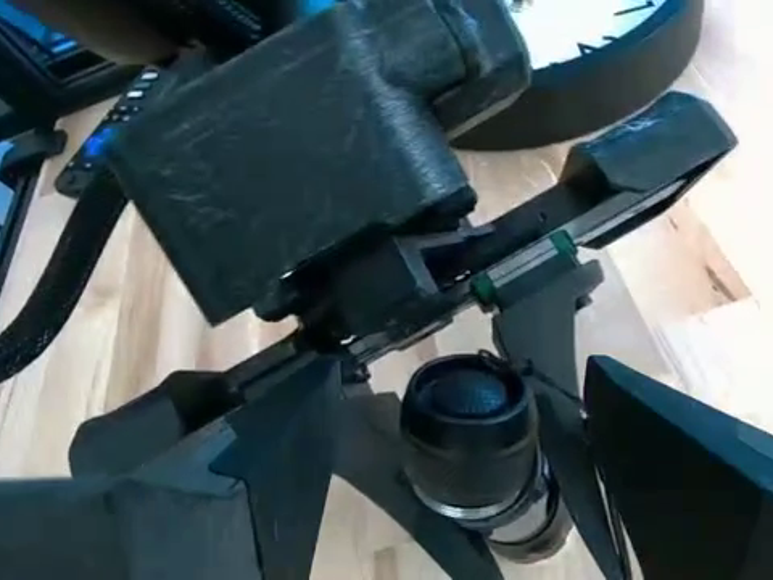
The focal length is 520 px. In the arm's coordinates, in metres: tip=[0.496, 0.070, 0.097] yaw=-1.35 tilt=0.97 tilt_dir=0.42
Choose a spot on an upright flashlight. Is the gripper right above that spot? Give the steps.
Upright flashlight: at (474, 435)
Spot straight below the gripper: (482, 401)
Gap right in the picture ≈ -0.003 m
Gap up in the picture ≈ -0.009 m
Picture right, in the arm's axes = (cos(yaw), sin(yaw)) = (cos(-1.35), sin(-1.35)) = (0.219, -0.976)
Picture up, in the arm's axes = (-sin(yaw), cos(yaw)) = (0.976, 0.219)
Move = gap right × picture right + gap up × picture up = -0.003 × (0.219, -0.976) + (-0.009) × (0.976, 0.219) = (-0.009, 0.001) m
Goal = tip + move = (0.496, 0.070) + (-0.009, 0.001) = (0.487, 0.071) m
Distance to move = √((-0.009)² + 0.001²) = 0.009 m
Lined up (within 0.02 m)? 0.009 < 0.02, so yes
